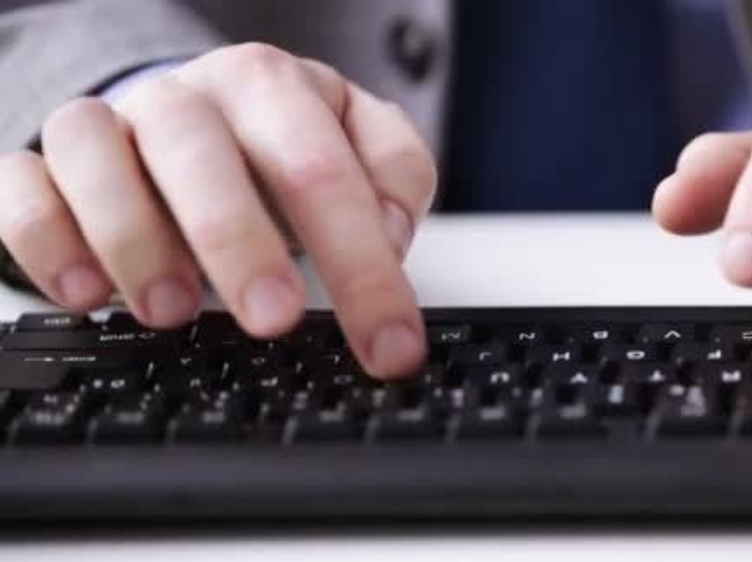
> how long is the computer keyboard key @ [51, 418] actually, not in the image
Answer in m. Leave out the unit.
0.017
